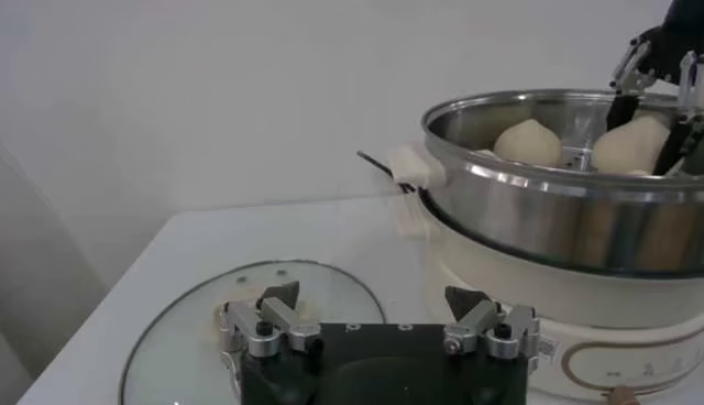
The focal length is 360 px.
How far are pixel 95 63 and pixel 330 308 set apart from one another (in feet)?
1.739

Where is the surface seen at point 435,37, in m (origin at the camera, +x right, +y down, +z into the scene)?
(0.128, -0.263, 0.571)

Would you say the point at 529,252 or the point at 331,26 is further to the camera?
the point at 331,26

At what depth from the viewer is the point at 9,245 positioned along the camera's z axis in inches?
27.22

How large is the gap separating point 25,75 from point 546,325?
30.86 inches

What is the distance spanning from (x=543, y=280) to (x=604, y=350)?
0.251 ft

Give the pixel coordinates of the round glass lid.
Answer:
(188, 341)

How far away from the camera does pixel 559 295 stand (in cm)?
26.8

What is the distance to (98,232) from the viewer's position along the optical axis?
692 mm

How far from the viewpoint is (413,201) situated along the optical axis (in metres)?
0.372

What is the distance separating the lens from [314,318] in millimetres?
422

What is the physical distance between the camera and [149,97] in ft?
1.942

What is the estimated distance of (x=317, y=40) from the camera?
1.856 feet

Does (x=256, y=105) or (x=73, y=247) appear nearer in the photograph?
(x=256, y=105)

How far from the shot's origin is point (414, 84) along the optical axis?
0.602 meters

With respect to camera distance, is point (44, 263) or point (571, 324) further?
point (44, 263)

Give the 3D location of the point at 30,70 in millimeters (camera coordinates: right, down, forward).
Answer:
(-508, -209, 562)

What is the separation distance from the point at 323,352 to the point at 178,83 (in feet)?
1.892
